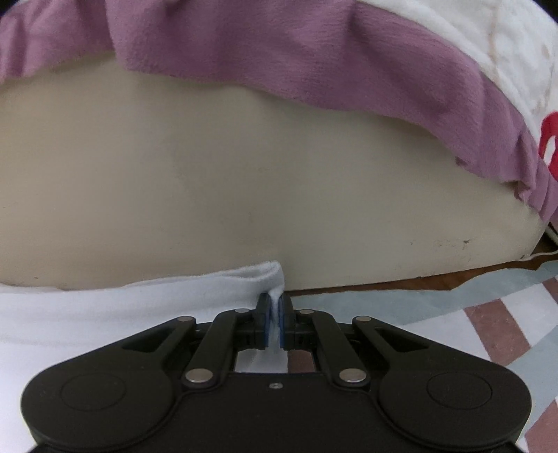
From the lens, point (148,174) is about 4.4 inches away.
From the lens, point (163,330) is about 3.2 inches away.
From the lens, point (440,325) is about 6.1 inches away.
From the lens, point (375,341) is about 2.9 inches away.
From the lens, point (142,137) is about 3.9 inches away.
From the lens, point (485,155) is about 3.9 inches away.
